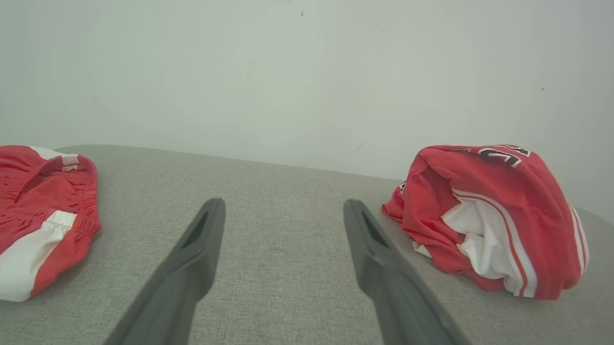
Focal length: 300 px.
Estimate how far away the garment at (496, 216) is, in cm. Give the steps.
Actual span ≈ 18.3 cm
Edges: (414, 161), (582, 274)
Apparent span = √((582 - 414)² + (274 - 161)²) = 202 px
Depth = focal length · actual span / apparent span = 300 · 18.3 / 202 = 27.2 cm
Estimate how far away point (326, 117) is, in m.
0.67
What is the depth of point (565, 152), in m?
0.72
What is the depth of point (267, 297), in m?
0.25
